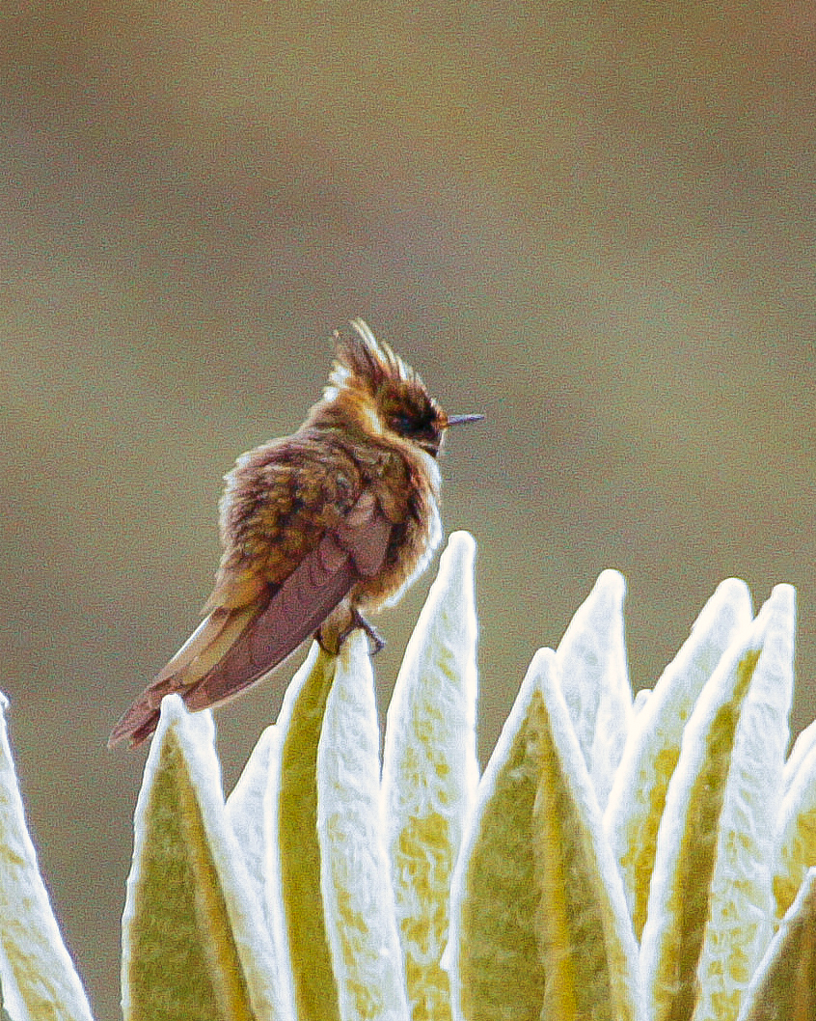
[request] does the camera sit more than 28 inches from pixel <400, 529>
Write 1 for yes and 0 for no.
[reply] 0
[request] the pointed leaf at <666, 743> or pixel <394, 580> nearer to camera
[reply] Pretty sure it's the pointed leaf at <666, 743>.
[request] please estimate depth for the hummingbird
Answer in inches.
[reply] Roughly 15.9 inches from the viewpoint.
